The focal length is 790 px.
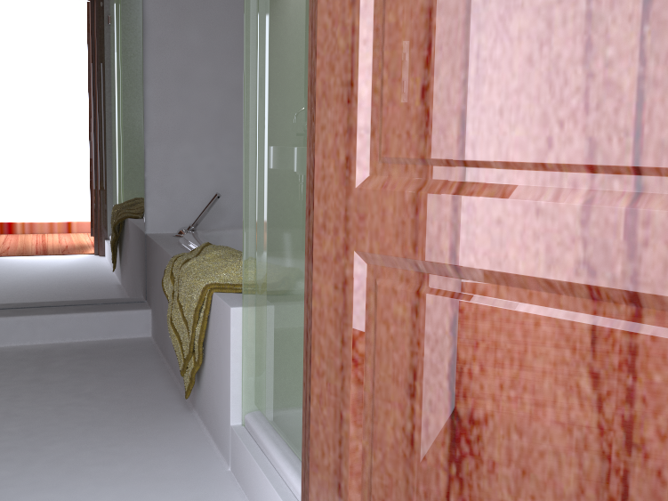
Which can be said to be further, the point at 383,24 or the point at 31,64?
the point at 31,64

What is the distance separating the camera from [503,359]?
963 millimetres

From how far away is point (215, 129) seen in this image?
3.81 m

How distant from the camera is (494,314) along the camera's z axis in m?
0.97

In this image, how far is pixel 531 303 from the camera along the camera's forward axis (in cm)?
93

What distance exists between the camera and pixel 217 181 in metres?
3.84

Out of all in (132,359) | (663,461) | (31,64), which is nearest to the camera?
(663,461)

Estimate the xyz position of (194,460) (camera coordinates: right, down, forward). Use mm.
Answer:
(-390, 588, 2239)

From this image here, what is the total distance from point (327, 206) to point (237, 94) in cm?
279

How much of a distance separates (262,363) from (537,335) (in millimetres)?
1223

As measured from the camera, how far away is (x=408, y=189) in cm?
104

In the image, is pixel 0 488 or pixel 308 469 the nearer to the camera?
pixel 308 469

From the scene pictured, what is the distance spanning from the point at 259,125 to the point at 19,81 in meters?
1.90

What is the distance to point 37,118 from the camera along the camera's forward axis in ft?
11.5

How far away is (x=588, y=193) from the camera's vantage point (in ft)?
2.84

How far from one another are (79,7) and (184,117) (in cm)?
64

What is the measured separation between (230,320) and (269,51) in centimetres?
71

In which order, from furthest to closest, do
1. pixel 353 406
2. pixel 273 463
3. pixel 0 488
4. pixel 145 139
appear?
pixel 145 139 → pixel 0 488 → pixel 273 463 → pixel 353 406

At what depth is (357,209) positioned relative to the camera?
1110 millimetres

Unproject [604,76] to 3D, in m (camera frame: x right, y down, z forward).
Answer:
(0.29, -0.19, 0.84)

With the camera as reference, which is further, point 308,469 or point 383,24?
point 308,469

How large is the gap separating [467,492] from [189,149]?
9.83 ft

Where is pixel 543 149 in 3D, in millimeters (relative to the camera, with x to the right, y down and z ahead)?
(242, -117, 900)
